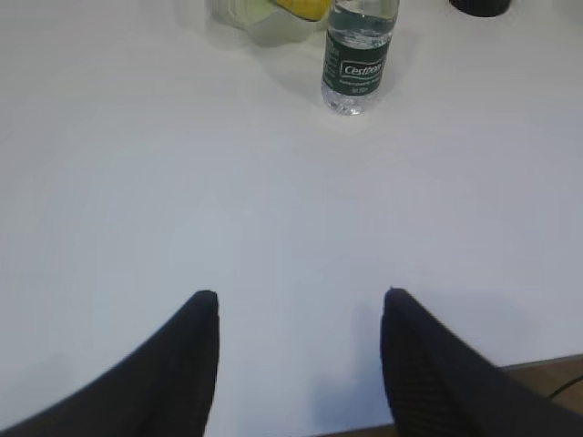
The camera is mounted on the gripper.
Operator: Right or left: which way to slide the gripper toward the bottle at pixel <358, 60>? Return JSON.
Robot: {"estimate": "right"}
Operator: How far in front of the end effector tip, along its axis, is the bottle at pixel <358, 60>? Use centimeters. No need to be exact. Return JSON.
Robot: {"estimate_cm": 32}
